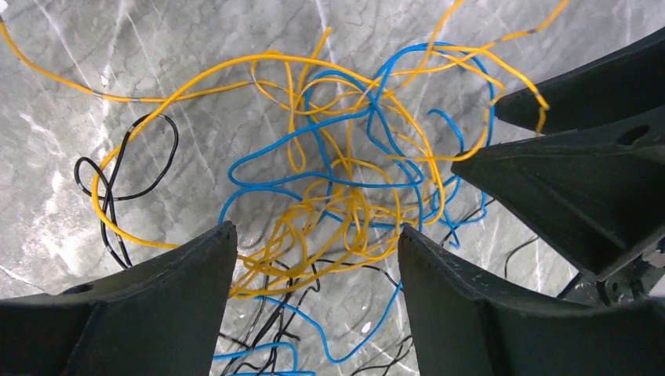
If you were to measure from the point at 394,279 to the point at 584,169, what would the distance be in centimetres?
12.5

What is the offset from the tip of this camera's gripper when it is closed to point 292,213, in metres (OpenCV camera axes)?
(-0.015, -0.005, 0.031)

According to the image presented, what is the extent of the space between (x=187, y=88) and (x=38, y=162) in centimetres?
6.5

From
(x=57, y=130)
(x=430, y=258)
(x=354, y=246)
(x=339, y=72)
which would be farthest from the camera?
(x=354, y=246)

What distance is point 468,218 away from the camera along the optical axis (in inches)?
9.03

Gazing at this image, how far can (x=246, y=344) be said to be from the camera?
19.0 cm

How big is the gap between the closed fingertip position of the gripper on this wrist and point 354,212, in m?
0.049

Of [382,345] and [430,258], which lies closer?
[430,258]

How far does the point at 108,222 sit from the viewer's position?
145 millimetres

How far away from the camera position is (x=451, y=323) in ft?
0.277

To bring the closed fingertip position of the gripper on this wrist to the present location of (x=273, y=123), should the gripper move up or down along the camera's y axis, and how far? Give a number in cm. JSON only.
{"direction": "up", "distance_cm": 5.0}

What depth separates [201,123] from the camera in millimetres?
153

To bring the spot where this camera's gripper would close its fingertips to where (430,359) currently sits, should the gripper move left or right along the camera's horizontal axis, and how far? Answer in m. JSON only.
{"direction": "right", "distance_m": 0.036}

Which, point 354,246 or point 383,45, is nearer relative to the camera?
point 383,45

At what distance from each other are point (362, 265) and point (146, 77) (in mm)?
148

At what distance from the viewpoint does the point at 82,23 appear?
0.423 feet

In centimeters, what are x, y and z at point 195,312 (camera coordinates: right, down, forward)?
(-4.2, 3.8, 10.4)

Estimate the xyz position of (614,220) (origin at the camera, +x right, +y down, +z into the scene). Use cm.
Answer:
(10.8, 1.2, 12.7)

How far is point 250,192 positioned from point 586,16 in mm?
248

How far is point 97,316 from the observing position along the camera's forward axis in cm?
6.0

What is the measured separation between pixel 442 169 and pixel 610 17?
165mm

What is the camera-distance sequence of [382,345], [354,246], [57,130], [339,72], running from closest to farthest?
1. [57,130]
2. [339,72]
3. [354,246]
4. [382,345]

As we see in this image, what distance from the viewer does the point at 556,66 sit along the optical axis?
224mm

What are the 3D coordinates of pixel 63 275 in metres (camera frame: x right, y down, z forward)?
(-0.118, 0.038, 0.148)

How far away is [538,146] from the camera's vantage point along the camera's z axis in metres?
0.136

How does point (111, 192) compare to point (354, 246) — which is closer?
point (111, 192)

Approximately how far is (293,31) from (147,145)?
3.30 inches
